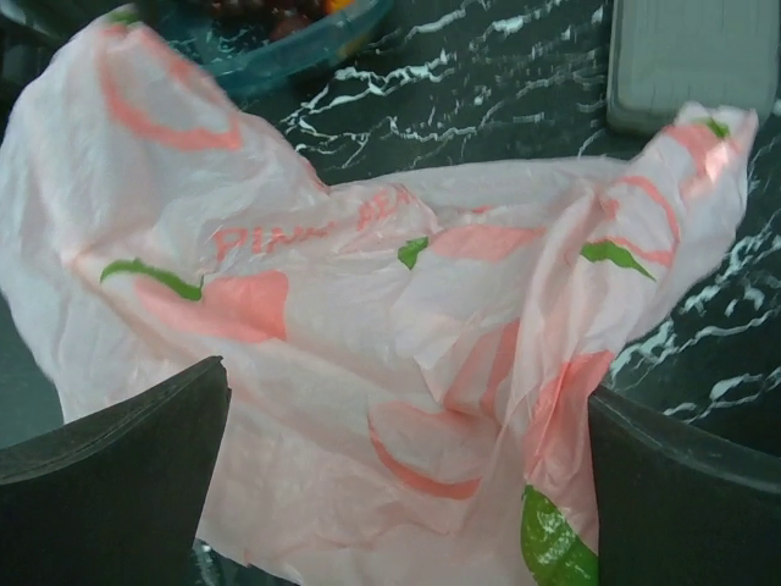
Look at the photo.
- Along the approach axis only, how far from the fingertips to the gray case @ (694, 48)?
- Still 338 mm.
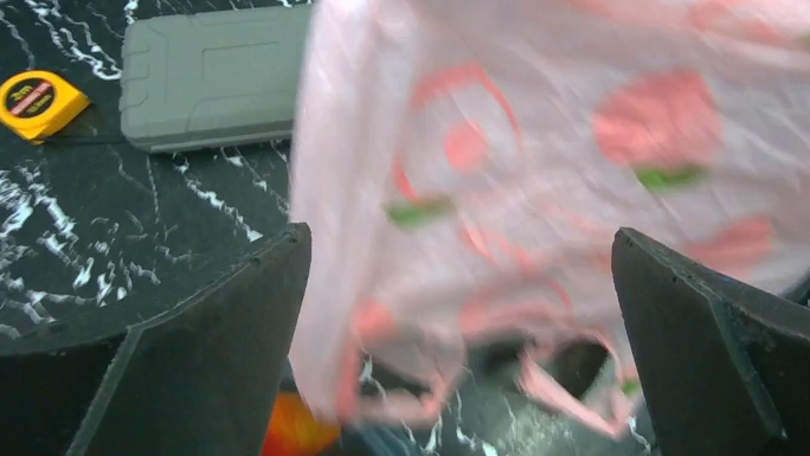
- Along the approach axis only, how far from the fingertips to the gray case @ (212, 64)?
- Still 271 mm.
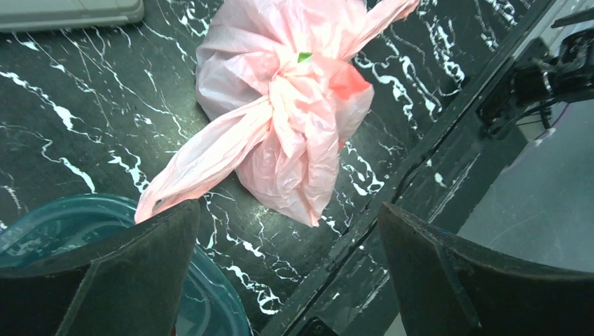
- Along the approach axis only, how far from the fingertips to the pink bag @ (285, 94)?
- Still 135 mm.
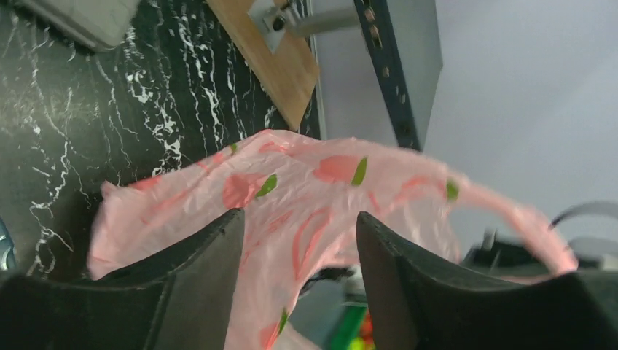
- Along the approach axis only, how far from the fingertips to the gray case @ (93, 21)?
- Still 265 mm.
